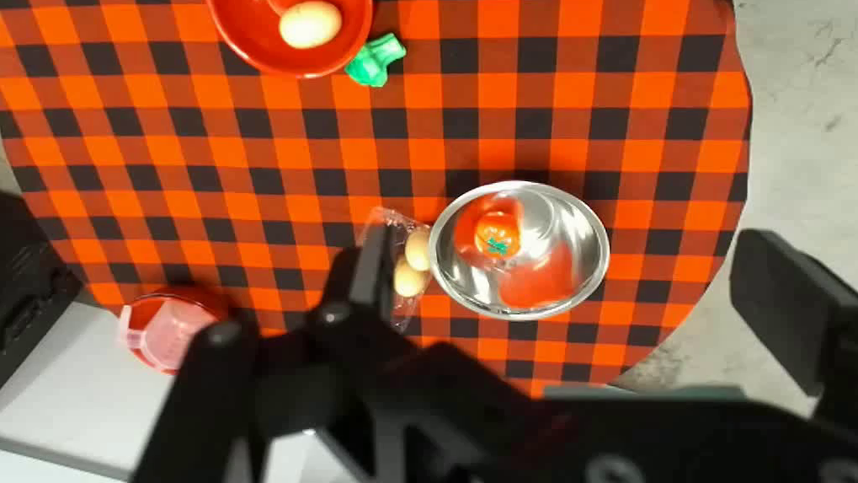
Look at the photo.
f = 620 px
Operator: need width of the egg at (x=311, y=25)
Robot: 2.5 inches
